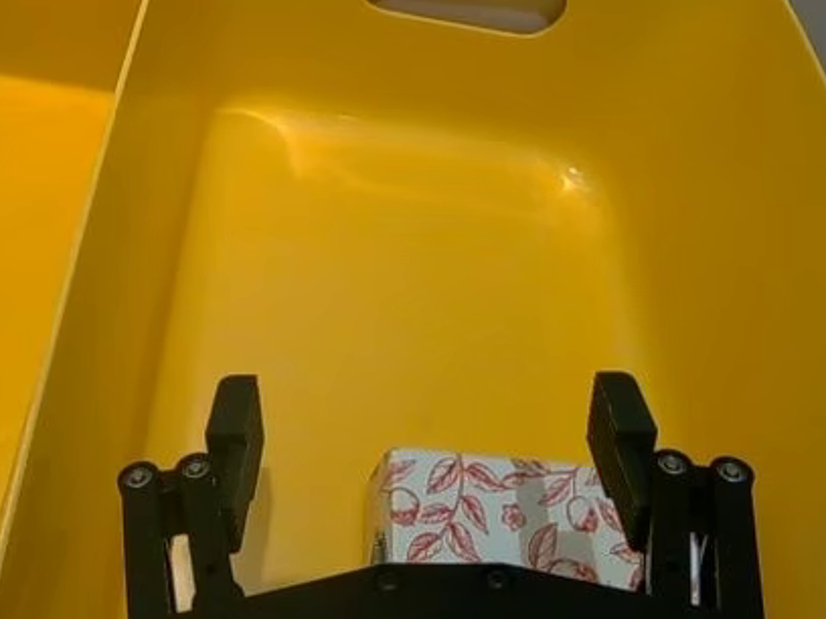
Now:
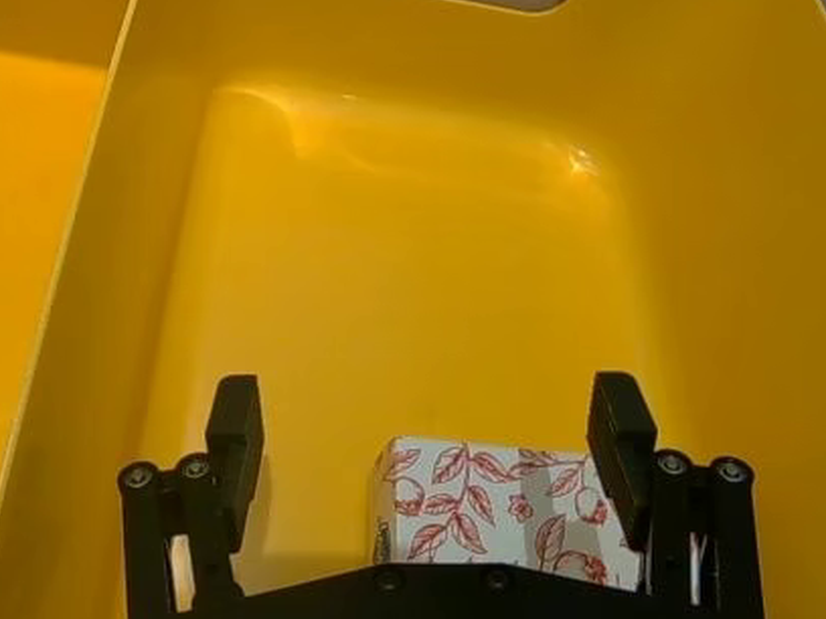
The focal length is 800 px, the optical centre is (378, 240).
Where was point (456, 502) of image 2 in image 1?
[450, 512]
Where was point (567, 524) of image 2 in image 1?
[559, 533]
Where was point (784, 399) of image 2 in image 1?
[770, 409]
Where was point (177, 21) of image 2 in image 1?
[178, 46]
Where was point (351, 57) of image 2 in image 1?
[347, 79]
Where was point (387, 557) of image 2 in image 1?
[385, 561]
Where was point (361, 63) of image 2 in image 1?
[356, 85]
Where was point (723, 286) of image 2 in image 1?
[711, 299]
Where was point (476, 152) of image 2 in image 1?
[470, 170]
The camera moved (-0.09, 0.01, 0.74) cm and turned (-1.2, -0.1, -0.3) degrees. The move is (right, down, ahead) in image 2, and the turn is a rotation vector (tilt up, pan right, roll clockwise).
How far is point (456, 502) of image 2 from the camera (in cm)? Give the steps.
Same point in image 1: (450, 512)
Lens distortion: small
Corrected for the turn = (450, 512) rotated by (1.2, 0.1, 0.3) degrees = (450, 494)
Parallax in y = 494 - 502 = -8 px, too small to triangulate
Depth ≈ 22.7 cm
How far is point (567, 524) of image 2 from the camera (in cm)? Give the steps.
Same point in image 1: (559, 533)
Lens distortion: small
Corrected for the turn = (559, 533) rotated by (1.2, 0.1, 0.3) degrees = (558, 515)
Parallax in x = 558 - 567 = -9 px, too small to triangulate
Depth ≈ 22.9 cm
